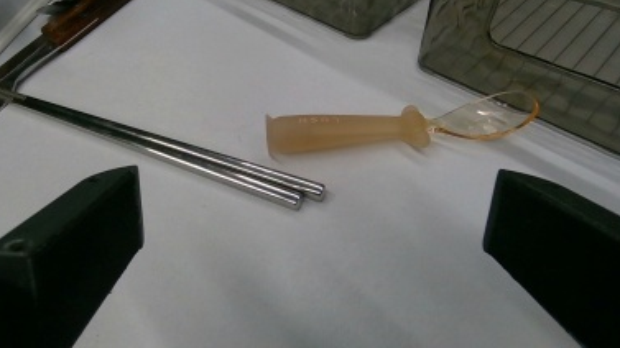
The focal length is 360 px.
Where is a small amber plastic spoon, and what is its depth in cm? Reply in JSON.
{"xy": [487, 119], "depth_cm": 18.3}
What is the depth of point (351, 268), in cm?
14.3
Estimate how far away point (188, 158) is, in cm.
18.7
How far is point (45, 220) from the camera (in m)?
0.06
